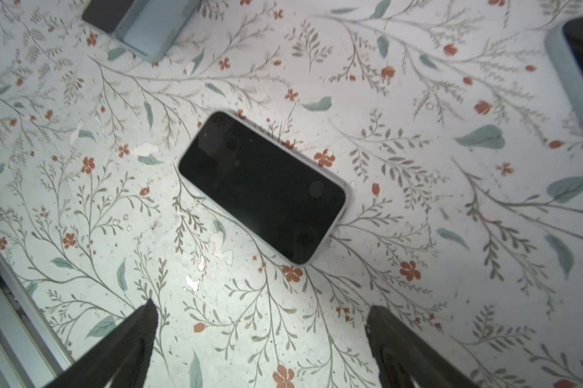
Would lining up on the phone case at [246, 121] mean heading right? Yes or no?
No.
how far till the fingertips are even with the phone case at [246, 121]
Around 16.5 cm forward.
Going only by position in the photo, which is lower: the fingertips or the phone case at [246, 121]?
In the photo, the fingertips appear lower than the phone case at [246, 121].
